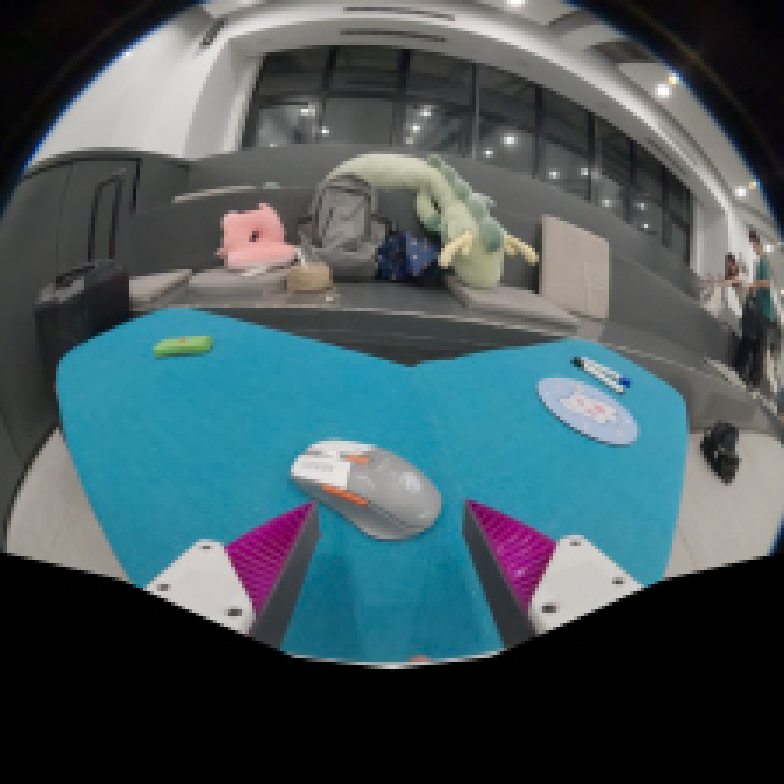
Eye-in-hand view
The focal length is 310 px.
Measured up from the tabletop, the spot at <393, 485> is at 1.2 inches.
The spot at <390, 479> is 1.3 inches above the tabletop.
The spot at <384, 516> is 0.7 inches above the tabletop.
